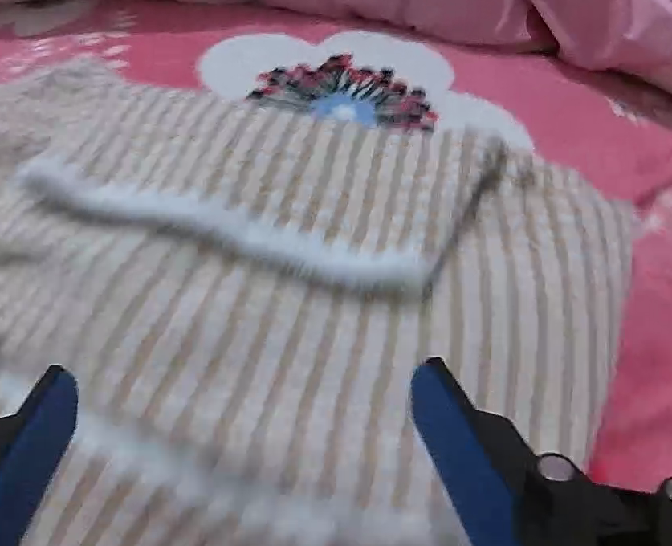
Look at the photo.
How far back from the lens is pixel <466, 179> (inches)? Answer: 9 in from the camera.
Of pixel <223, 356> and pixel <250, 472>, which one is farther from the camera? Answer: I'd go with pixel <223, 356>.
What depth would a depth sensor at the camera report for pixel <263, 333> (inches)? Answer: The depth is 8 in.
